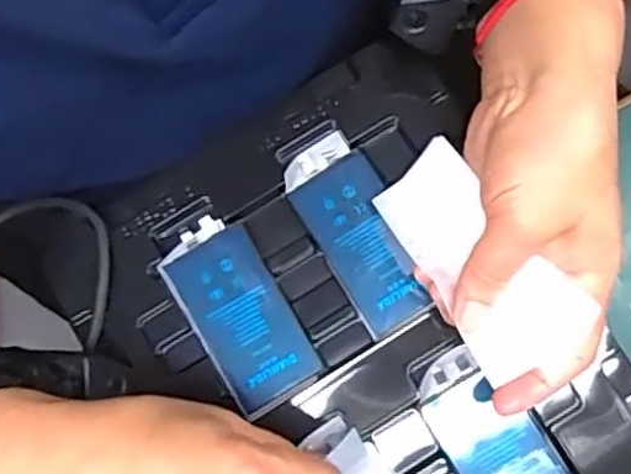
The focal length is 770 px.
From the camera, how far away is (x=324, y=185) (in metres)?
0.38

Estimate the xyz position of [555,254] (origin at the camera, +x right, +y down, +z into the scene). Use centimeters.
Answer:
(9.6, 0.7, 30.3)

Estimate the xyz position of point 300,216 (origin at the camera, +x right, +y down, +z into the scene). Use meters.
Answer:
(-0.008, -0.010, 0.382)

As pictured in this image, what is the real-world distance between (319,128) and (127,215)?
10.4 cm

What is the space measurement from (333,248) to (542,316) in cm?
11.4

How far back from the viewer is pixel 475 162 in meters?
0.33

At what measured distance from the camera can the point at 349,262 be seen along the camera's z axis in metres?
0.38

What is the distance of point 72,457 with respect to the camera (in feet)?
0.96

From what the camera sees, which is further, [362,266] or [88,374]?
[362,266]

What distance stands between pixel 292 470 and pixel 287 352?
3.47 inches

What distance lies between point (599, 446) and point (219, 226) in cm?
21.0

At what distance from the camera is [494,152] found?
296 millimetres

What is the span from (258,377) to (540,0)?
0.698 feet

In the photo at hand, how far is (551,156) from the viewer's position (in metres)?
0.28

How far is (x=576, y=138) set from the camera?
0.914ft

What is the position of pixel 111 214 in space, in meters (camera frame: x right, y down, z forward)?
(-0.101, -0.011, 0.384)

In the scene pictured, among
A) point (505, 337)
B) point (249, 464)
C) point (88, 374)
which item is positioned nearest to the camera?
point (249, 464)

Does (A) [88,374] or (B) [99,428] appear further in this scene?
(A) [88,374]

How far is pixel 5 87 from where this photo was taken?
269 millimetres

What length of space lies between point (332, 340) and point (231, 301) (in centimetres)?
5.3

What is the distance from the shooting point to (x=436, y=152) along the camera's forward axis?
33.5 cm

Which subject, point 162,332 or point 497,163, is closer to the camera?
point 497,163

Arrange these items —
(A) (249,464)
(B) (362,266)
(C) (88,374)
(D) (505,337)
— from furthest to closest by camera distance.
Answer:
(B) (362,266) > (C) (88,374) > (D) (505,337) > (A) (249,464)
